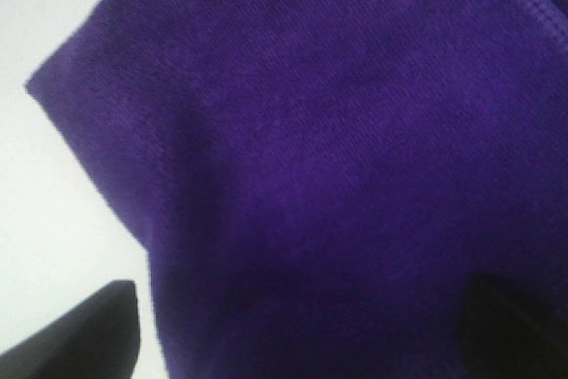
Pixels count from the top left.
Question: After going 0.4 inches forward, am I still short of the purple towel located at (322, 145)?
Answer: yes

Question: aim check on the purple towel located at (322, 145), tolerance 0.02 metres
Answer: no

